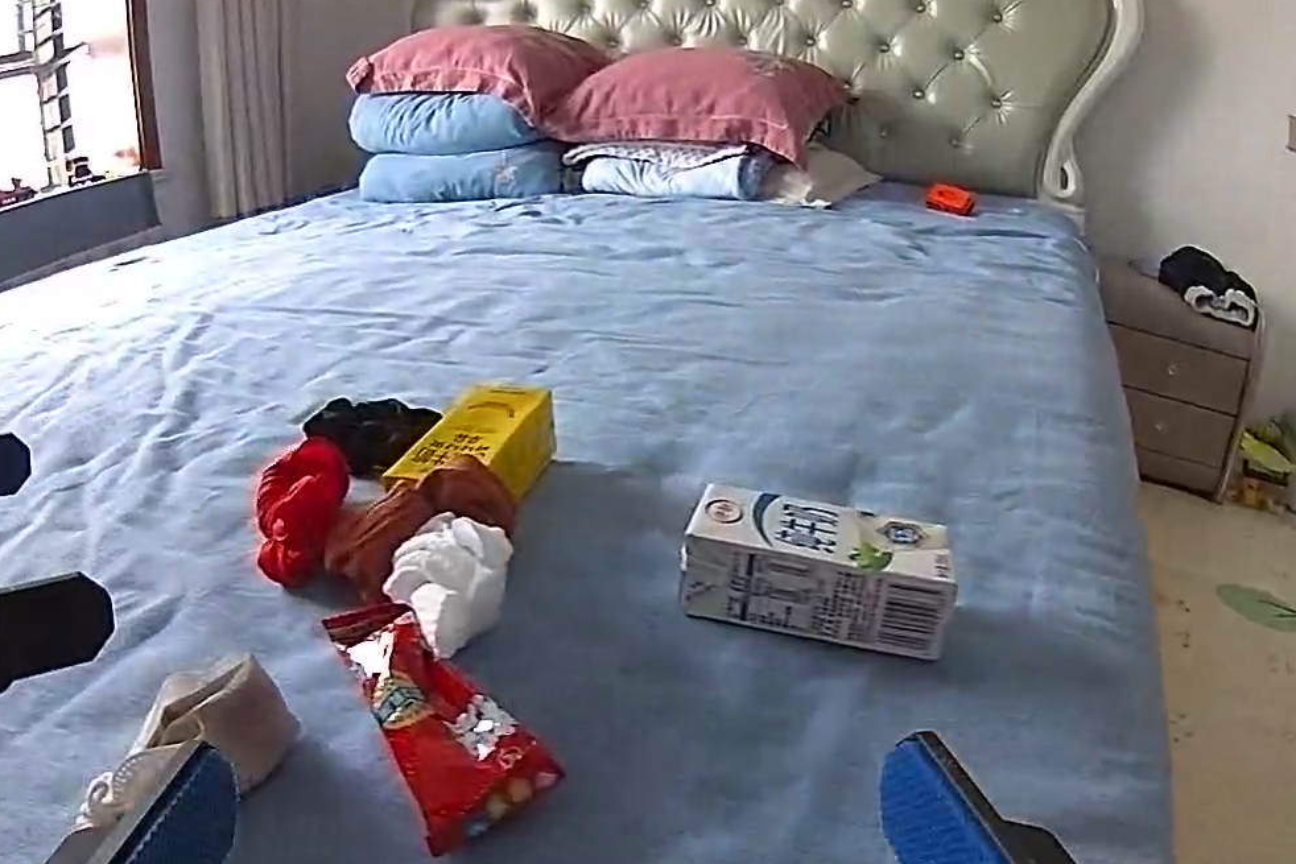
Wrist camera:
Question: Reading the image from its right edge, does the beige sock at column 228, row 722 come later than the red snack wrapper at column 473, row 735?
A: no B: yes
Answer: B

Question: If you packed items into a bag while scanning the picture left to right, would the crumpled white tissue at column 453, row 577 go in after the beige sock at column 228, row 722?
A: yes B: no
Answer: A

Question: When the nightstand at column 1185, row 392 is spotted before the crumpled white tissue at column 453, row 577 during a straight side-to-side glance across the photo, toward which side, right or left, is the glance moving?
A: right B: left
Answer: B

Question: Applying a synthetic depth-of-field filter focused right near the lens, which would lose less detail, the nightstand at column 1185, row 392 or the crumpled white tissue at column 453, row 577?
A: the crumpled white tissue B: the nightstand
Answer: A

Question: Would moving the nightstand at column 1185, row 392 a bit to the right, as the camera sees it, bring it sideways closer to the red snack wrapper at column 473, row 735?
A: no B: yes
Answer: A

